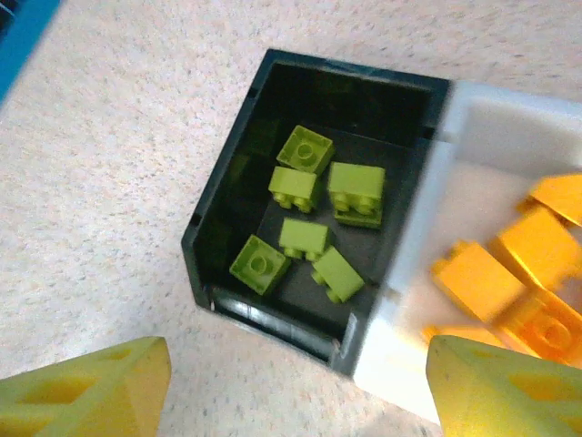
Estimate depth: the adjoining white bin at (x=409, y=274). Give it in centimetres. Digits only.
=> 17.9
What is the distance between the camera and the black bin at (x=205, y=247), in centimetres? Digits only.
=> 22.8
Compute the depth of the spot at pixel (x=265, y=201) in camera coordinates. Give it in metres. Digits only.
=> 0.284
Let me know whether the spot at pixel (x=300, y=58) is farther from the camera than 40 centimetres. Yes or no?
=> no
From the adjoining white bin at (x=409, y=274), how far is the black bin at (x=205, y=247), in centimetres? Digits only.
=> 12.6
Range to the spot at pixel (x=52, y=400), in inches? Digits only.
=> 2.8
